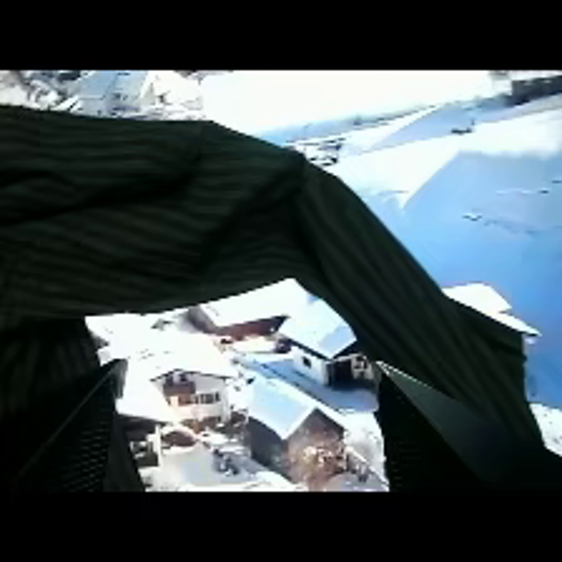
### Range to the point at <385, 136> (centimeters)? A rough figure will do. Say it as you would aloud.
Forty-two centimetres

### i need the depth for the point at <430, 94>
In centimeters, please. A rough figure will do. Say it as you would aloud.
Forty-one centimetres

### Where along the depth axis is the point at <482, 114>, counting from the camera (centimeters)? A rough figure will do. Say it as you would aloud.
Forty-one centimetres

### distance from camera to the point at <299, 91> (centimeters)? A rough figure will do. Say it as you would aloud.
Forty-three centimetres

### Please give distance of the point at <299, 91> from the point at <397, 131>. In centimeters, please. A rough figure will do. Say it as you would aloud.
Eight centimetres

